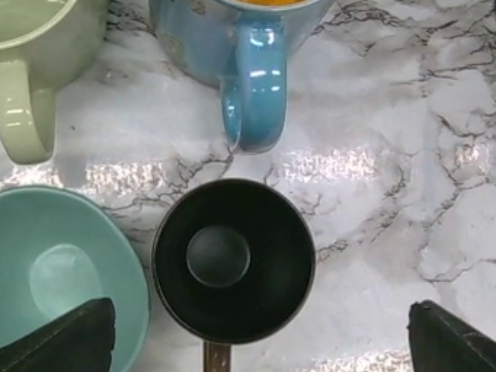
1. how far ahead of the gripper tips is the mint-green mug at x=34, y=253 along its axis
3.8 inches more.
